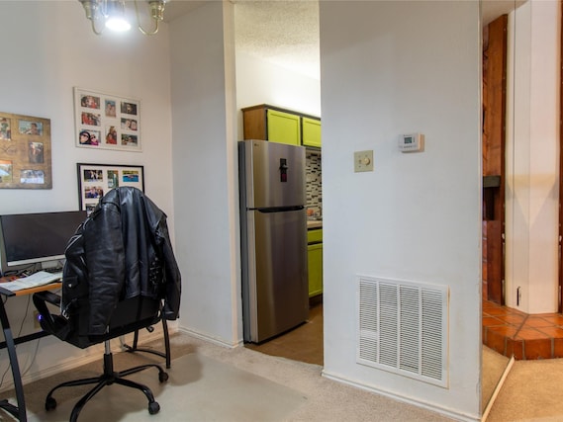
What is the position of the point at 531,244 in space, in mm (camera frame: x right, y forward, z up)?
(1829, 2800, -246)

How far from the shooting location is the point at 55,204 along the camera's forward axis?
2663mm

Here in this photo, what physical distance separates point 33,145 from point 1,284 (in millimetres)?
948

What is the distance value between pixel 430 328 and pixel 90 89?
2.79m

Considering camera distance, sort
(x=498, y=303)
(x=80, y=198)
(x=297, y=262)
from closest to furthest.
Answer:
(x=498, y=303)
(x=80, y=198)
(x=297, y=262)

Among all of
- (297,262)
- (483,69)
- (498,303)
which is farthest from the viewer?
(297,262)

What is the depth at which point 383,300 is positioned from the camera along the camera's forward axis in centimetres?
221

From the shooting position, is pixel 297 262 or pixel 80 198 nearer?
pixel 80 198

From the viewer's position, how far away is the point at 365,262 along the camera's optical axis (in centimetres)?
229

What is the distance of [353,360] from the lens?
236cm

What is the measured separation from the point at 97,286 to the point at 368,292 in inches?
57.5

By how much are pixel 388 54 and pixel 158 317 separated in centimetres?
200

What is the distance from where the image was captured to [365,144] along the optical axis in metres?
2.26

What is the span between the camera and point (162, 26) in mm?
3328

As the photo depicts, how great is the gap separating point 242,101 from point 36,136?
78.1 inches

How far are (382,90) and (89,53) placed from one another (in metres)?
2.15

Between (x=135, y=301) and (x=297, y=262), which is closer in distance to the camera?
(x=135, y=301)

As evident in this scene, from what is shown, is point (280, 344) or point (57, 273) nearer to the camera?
point (57, 273)

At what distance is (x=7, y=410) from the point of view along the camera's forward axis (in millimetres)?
2098

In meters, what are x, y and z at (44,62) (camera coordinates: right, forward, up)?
(-1.60, 2.61, 1.00)

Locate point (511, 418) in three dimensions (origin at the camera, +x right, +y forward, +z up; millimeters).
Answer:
(1172, 1956, -1060)

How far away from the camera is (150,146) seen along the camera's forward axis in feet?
10.7

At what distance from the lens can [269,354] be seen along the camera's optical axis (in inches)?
114
